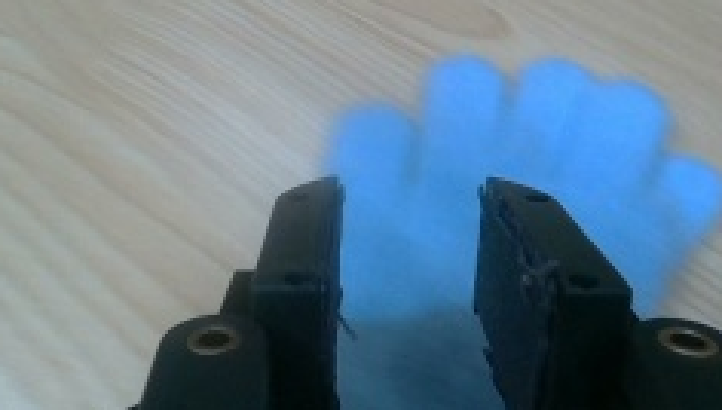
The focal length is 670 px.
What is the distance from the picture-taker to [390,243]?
12.5 centimetres

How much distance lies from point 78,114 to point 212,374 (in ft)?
0.416

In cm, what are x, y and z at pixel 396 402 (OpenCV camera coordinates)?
(0.6, 3.3, 11.0)

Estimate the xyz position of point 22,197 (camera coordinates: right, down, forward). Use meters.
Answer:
(-0.082, -0.002, 0.158)

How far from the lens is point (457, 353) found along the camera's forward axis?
4.41 inches

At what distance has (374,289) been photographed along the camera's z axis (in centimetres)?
12.0

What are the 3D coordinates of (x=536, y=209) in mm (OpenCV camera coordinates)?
(24, 1, 91)

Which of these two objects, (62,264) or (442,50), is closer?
(62,264)

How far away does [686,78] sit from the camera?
0.172 meters

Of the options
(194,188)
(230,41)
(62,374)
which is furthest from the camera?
(230,41)

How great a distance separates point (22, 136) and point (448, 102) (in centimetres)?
10.8

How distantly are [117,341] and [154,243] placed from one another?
0.024 meters

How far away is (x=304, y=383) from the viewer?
7.5 centimetres

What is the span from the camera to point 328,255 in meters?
0.081

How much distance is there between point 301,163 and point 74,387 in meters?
0.071

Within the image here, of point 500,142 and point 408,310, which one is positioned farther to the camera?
point 500,142

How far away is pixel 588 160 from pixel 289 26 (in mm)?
92

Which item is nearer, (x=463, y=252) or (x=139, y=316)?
(x=463, y=252)

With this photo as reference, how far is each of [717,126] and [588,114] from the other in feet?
0.150

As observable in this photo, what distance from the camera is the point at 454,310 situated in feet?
0.376

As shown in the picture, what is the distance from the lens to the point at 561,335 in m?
0.072

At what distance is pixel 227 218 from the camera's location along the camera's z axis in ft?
0.507

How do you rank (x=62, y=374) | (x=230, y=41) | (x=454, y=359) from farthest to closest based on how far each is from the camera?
(x=230, y=41)
(x=62, y=374)
(x=454, y=359)
